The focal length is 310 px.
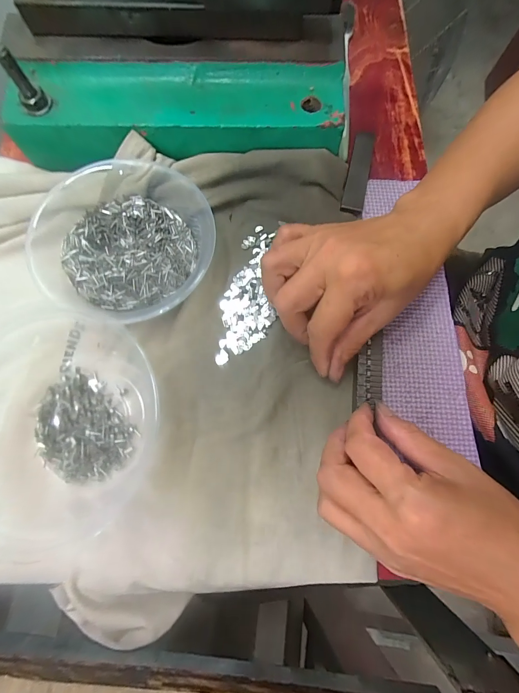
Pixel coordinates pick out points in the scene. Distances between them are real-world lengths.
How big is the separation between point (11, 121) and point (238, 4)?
0.182 metres

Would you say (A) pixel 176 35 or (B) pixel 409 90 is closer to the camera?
(A) pixel 176 35

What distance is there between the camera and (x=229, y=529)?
20.2 cm

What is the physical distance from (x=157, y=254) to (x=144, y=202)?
4.8 centimetres

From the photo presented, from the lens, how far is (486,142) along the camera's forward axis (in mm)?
211

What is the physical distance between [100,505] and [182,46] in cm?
33.6

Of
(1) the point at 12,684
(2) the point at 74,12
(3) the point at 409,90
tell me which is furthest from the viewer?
(3) the point at 409,90

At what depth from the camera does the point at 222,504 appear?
0.674 ft

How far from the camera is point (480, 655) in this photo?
21.3cm

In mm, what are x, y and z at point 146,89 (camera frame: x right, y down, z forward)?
(-85, -192, 228)

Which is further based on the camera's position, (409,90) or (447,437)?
(409,90)

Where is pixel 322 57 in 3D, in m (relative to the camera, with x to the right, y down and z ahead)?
(0.046, -0.212, 0.225)

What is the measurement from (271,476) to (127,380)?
0.125 meters

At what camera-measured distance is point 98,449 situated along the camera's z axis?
0.214 meters

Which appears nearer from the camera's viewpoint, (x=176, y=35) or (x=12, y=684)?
(x=12, y=684)

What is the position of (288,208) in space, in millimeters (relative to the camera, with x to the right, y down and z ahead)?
(25, -116, 257)

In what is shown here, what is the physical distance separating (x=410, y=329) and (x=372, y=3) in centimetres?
36.9

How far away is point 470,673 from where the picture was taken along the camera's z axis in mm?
195

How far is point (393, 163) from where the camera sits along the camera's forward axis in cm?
28.5

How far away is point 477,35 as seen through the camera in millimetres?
1227

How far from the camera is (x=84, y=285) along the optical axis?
217 mm

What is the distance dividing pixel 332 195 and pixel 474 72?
161.7cm

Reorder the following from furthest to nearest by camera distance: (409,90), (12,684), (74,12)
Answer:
1. (409,90)
2. (74,12)
3. (12,684)
